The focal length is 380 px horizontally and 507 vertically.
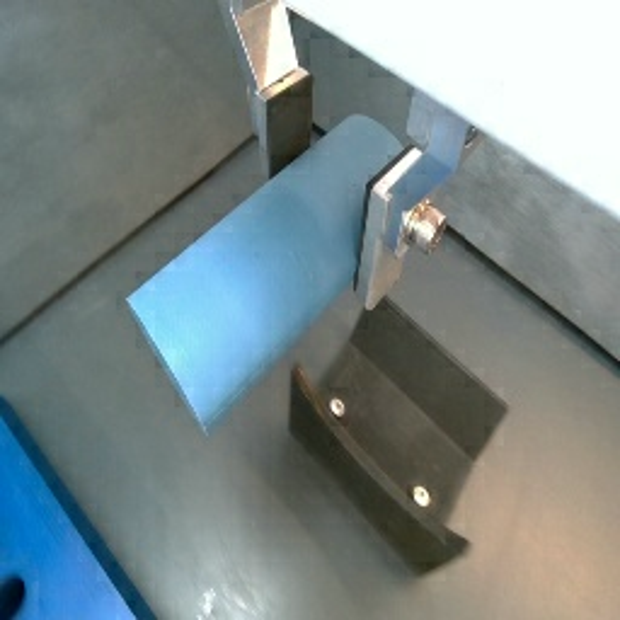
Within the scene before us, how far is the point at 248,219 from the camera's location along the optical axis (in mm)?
132

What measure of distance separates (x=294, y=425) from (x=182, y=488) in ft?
0.283

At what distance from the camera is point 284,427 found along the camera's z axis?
0.293m

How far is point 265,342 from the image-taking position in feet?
0.405

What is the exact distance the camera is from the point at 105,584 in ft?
0.652

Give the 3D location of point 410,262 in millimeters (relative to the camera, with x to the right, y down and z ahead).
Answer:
(105, -37, 370)

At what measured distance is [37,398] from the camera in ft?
0.956

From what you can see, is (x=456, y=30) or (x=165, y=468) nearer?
(x=456, y=30)

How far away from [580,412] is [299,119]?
30.6 centimetres

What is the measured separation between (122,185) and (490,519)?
372 millimetres

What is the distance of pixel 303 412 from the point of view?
250 mm

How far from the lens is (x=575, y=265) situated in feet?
1.106

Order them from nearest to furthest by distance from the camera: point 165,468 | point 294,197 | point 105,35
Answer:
point 294,197 → point 165,468 → point 105,35

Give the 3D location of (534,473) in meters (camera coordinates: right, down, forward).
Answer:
(0.177, 0.092, 0.287)

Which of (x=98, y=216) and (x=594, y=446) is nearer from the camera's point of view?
(x=594, y=446)

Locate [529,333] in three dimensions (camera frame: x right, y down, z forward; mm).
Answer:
(206, 14, 343)

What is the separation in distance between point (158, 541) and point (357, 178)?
22.3cm

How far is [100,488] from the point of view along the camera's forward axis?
266mm

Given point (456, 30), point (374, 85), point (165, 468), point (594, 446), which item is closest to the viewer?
point (456, 30)

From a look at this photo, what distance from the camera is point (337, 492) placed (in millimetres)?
275

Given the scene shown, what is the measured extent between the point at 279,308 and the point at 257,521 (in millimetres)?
178

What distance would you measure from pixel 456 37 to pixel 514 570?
0.282m

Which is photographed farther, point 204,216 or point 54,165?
point 204,216
